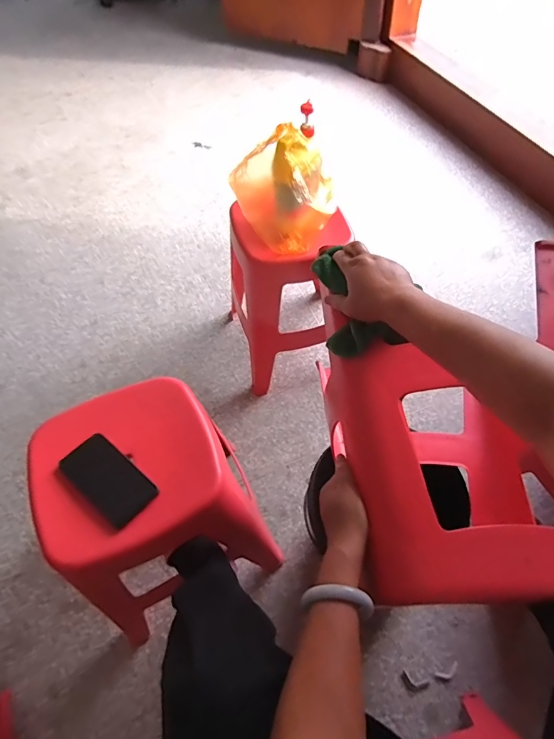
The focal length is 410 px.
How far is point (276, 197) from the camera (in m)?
0.871
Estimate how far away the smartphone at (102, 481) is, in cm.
66.8
